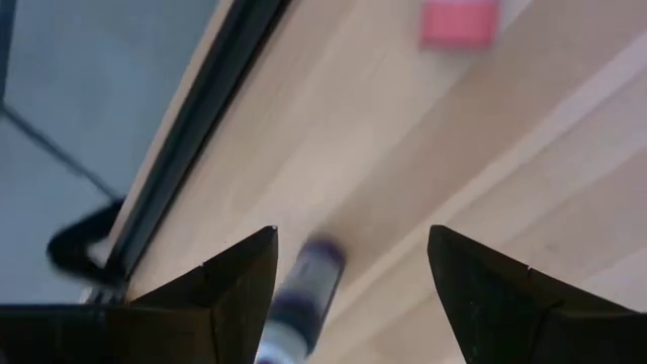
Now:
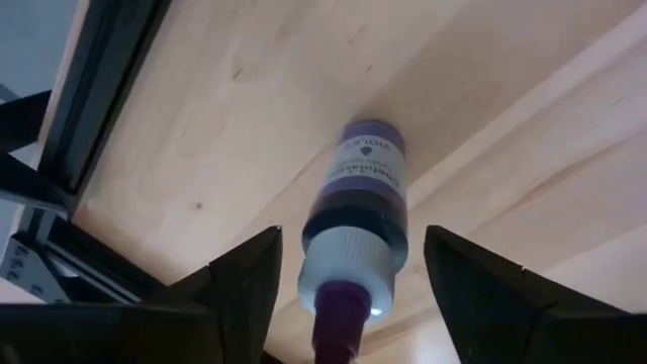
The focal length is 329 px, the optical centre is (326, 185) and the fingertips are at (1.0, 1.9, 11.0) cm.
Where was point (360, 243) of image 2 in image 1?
[284, 342]
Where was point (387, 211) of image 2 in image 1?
[306, 321]
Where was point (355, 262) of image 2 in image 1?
[280, 352]
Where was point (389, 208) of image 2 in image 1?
[307, 319]
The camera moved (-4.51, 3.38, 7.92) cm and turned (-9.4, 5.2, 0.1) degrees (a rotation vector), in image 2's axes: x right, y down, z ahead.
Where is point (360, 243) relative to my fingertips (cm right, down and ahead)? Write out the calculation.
In image 1: (284, 342)
Lens distortion: small
Corrected for the turn = (284, 342) rotated by (9.4, -5.2, -0.1) degrees = (257, 282)
Disparity in x = 257 − 360 = -103 px
Pixels from centre = 257 − 326 = -69 px
Depth = (focal length × move right − pixels from centre × move ahead) ÷ disparity = (329 × (-4.51) − (-69) × 7.92) ÷ (-103) = (-1483.79 − (-546.48)) ÷ (-103) = -937.31 ÷ (-103) = 9.1 cm
Right of the camera = (x − centre x) × depth ÷ focal length = (360 − 326) × 9.1 ÷ 329 = 0.9 cm
Down from the camera = (y − centre y) × depth ÷ focal length = (243 − 185) × 9.1 ÷ 329 = 1.6 cm
Offset = (right, down, depth) − fingertips = (0.9, 1.6, 9.1) − (1.0, 1.9, 11.0) = (-0.1, -0.3, -1.9) cm
Would the fingertips close on that exact spot? yes
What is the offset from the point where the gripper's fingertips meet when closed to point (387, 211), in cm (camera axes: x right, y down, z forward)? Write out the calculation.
In image 1: (306, 321)
Lens distortion: small
Corrected for the turn = (306, 321) rotated by (9.4, -5.2, -0.1) degrees = (278, 262)
Disparity in x = 278 − 387 = -109 px
Pixels from centre = 278 − 326 = -48 px
Depth = (focal length × move right − pixels from centre × move ahead) ÷ disparity = (329 × (-4.51) − (-48) × 7.92) ÷ (-109) = (-1483.79 − (-380.16)) ÷ (-109) = -1103.63 ÷ (-109) = 10.1 cm
Right of the camera = (x − centre x) × depth ÷ focal length = (387 − 326) × 10.1 ÷ 329 = 1.9 cm
Down from the camera = (y − centre y) × depth ÷ focal length = (211 − 185) × 10.1 ÷ 329 = 0.8 cm
Offset = (right, down, depth) − fingertips = (1.9, 0.8, 10.1) − (1.0, 1.9, 11.0) = (0.9, -1.1, -0.9) cm
Would the fingertips close on that exact spot? maybe
